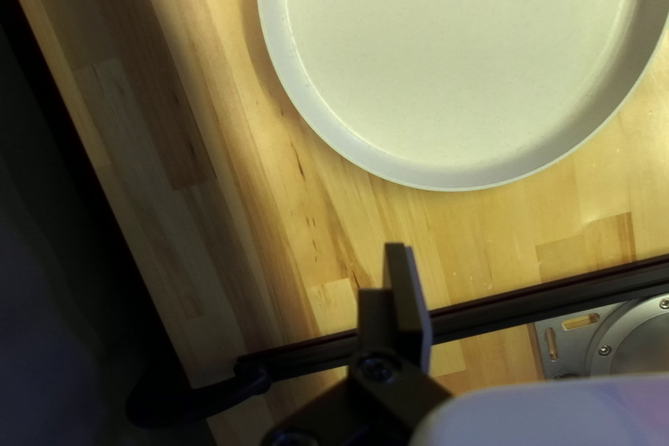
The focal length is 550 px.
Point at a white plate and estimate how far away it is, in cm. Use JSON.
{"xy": [466, 68], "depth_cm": 35.9}
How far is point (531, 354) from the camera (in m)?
0.440
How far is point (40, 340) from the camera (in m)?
0.440
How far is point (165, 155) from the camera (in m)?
0.390
